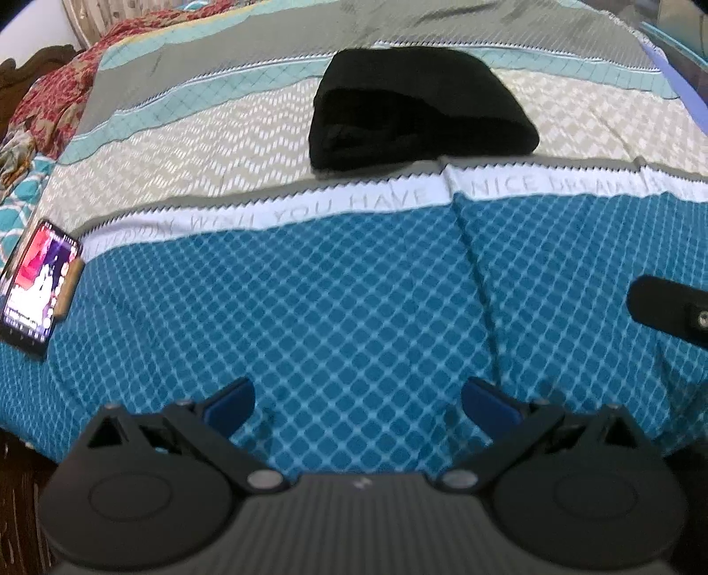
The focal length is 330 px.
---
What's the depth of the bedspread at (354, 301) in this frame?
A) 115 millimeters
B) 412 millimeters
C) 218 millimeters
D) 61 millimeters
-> C) 218 millimeters
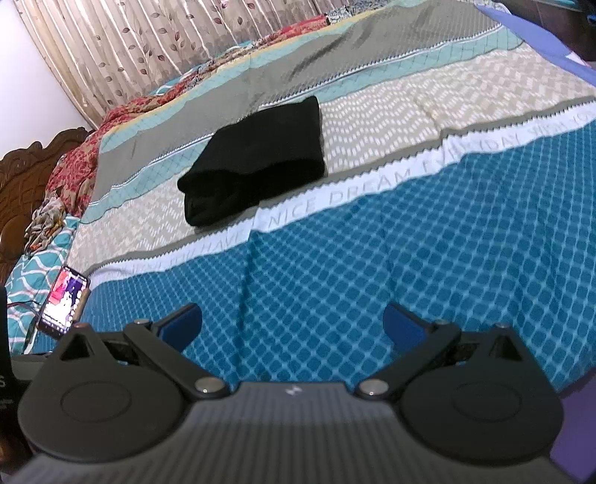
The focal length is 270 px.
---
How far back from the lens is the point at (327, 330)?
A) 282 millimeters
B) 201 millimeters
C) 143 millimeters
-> B) 201 millimeters
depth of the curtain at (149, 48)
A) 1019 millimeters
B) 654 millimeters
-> A) 1019 millimeters
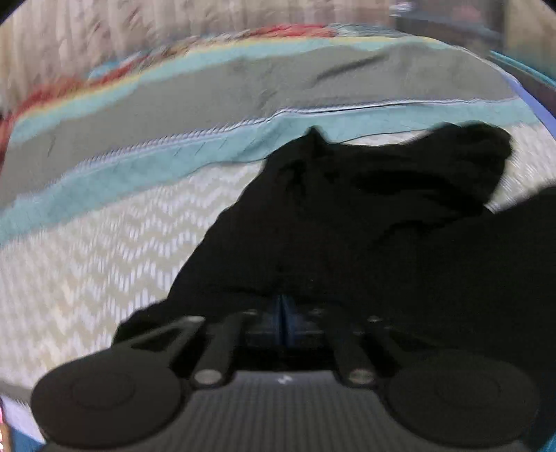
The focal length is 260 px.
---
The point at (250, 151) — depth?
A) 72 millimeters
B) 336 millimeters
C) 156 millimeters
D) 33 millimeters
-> B) 336 millimeters
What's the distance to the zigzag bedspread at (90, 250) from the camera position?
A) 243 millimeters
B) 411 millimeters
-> A) 243 millimeters
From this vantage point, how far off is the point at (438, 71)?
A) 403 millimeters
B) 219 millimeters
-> A) 403 millimeters
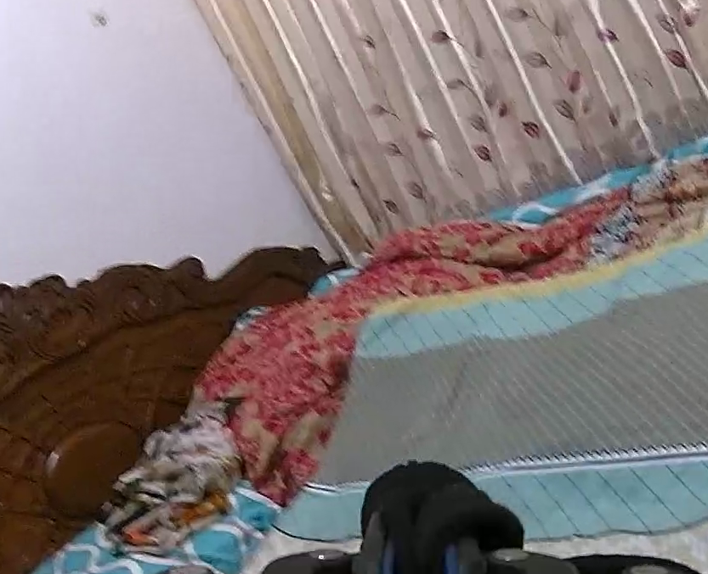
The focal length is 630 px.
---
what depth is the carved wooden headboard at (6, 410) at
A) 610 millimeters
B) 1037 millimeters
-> B) 1037 millimeters
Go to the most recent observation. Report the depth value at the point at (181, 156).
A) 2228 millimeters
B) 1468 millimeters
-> B) 1468 millimeters
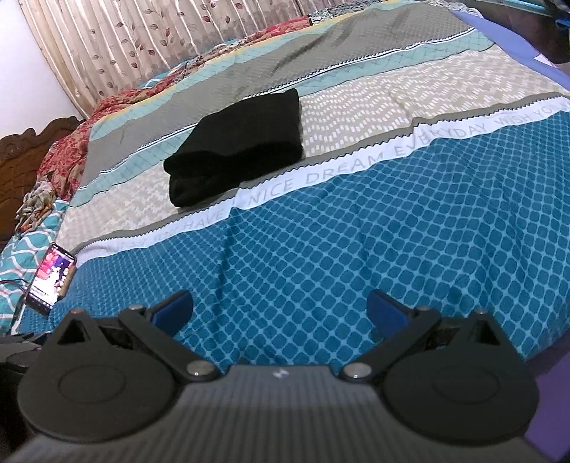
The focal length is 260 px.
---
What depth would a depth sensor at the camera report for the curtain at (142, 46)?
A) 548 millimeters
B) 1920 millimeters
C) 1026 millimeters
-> C) 1026 millimeters
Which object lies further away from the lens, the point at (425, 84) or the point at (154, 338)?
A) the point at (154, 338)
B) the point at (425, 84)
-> B) the point at (425, 84)
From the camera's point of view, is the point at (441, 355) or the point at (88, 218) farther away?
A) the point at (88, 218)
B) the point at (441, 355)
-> A) the point at (88, 218)
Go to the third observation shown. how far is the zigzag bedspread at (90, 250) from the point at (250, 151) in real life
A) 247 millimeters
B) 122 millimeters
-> A) 247 millimeters
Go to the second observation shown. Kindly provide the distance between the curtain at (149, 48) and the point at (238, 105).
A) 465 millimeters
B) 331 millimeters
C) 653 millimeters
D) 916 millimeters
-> D) 916 millimeters
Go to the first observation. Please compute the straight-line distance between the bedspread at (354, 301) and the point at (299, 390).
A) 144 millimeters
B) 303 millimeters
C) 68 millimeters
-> C) 68 millimeters
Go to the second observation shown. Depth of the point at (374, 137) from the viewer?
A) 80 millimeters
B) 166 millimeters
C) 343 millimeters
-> C) 343 millimeters
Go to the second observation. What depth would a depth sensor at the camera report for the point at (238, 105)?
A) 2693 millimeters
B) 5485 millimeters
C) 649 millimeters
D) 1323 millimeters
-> C) 649 millimeters
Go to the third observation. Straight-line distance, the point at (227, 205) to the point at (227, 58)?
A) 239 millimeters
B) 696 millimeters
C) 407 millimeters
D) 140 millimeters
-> C) 407 millimeters
